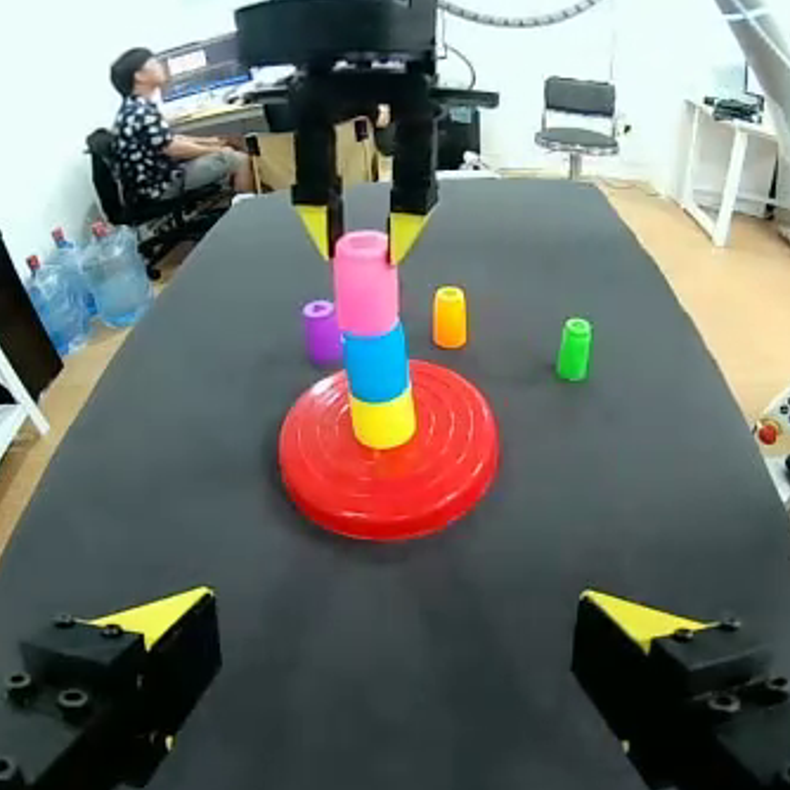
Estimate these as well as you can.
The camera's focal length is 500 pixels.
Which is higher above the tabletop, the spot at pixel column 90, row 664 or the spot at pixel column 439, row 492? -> the spot at pixel column 90, row 664
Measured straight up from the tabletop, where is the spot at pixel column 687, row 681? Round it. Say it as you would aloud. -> twenty-two centimetres
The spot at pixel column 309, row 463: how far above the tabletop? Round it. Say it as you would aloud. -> two centimetres
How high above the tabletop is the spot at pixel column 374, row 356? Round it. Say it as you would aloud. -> ten centimetres
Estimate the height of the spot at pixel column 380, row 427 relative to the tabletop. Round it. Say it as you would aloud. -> four centimetres
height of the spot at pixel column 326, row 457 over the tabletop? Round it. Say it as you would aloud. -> two centimetres
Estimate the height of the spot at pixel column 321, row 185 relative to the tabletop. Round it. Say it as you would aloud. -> twenty-two centimetres
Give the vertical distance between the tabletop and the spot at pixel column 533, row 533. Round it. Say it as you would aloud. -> zero centimetres
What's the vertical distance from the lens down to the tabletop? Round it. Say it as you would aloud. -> thirty centimetres
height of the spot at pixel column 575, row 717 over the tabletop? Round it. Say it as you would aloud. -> zero centimetres
